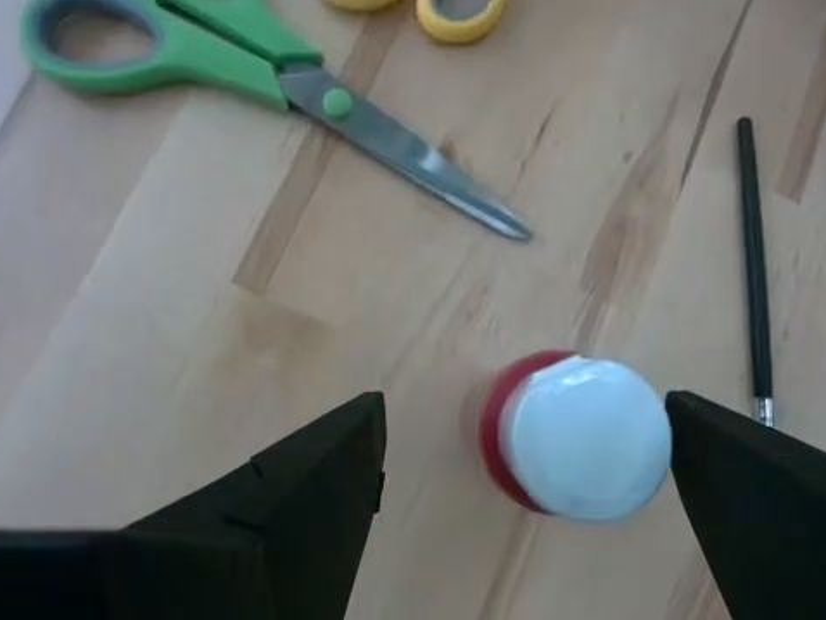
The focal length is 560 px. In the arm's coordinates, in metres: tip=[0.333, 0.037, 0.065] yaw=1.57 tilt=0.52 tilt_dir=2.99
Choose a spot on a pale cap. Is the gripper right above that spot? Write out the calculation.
Pale cap: at (586, 437)
Going straight down, the gripper lands at: (530, 412)
Offset right in the image ≈ 0.006 m
Offset up in the image ≈ -0.004 m
Image right, in the arm's axes = (cos(yaw), sin(yaw)) = (cos(1.57), sin(1.57)) = (0.001, 1.000)
Image up, in the arm's axes = (-sin(yaw), cos(yaw)) = (-1.000, 0.001)
Move = offset right × image right + offset up × image up = 0.006 × (0.001, 1.000) + (-0.004) × (-1.000, 0.001) = (0.004, 0.006) m
Target = tip + move = (0.333, 0.037) + (0.004, 0.006) = (0.337, 0.043) m
Length of the move = √(0.004² + 0.006²) = 0.007 m
Lined up (within 0.02 m)? 0.007 < 0.02, so yes
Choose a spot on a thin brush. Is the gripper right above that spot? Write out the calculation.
Thin brush: at (754, 258)
Going straight down, the gripper lands at: (530, 412)
Offset right in the image ≈ 0.097 m
Offset up in the image ≈ 0.055 m
Image right, in the arm's axes = (cos(yaw), sin(yaw)) = (cos(1.57), sin(1.57)) = (0.001, 1.000)
Image up, in the arm's axes = (-sin(yaw), cos(yaw)) = (-1.000, 0.001)
Move = offset right × image right + offset up × image up = 0.097 × (0.001, 1.000) + 0.055 × (-1.000, 0.001) = (-0.055, 0.097) m
Target = tip + move = (0.333, 0.037) + (-0.055, 0.097) = (0.278, 0.134) m
Length of the move = √((-0.055)² + 0.097²) = 0.112 m
Lined up (within 0.02 m)? 0.112 ≥ 0.02, so no
